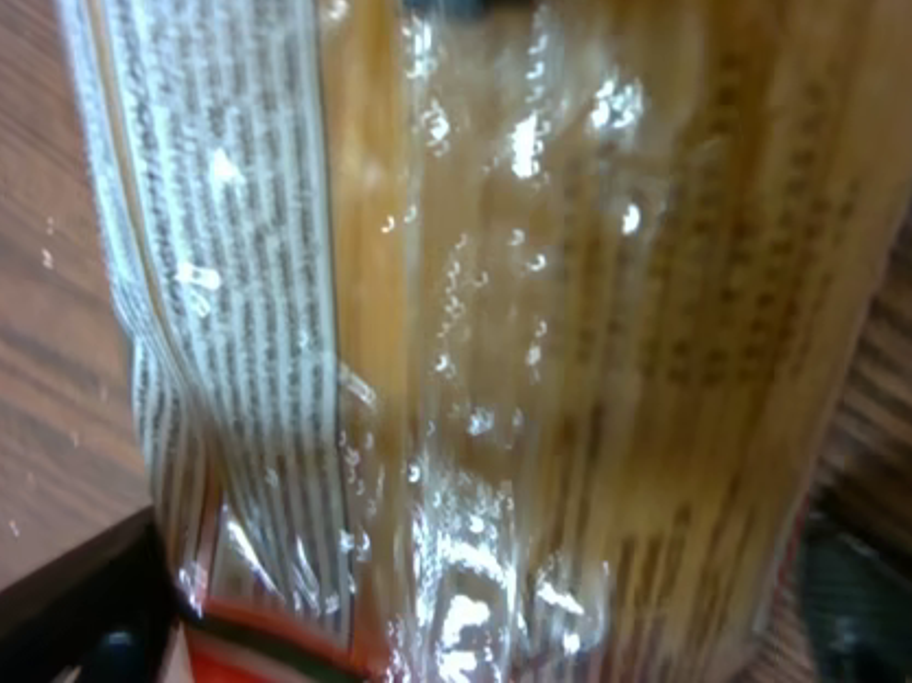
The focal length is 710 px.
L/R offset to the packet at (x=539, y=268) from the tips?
0.2 in to the right
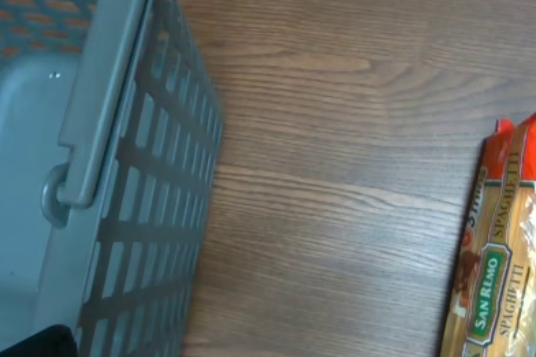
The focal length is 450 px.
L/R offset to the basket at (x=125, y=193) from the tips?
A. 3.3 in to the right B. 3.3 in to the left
B
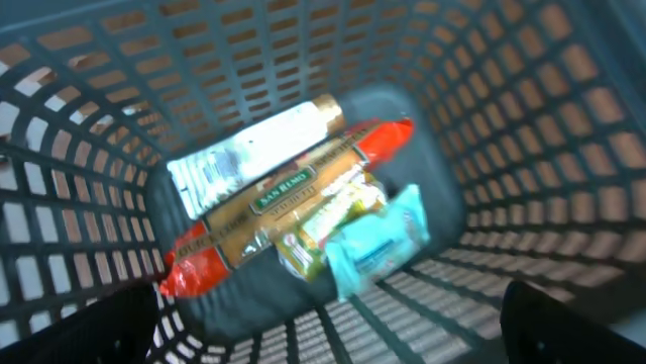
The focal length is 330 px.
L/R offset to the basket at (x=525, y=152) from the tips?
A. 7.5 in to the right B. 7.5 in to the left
A
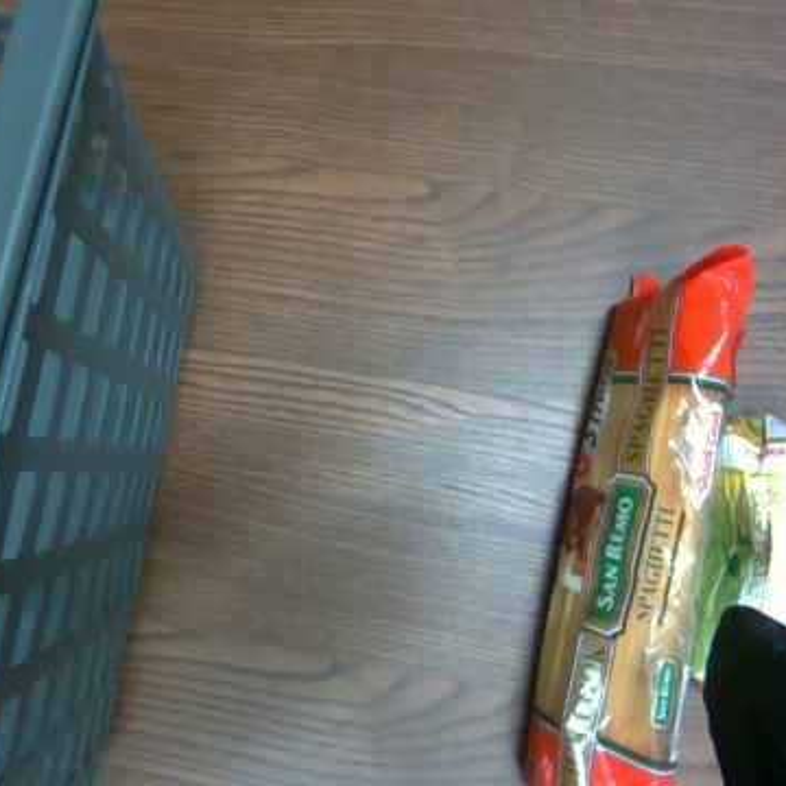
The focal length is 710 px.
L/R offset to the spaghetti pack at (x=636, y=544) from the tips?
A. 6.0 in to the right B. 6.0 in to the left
A
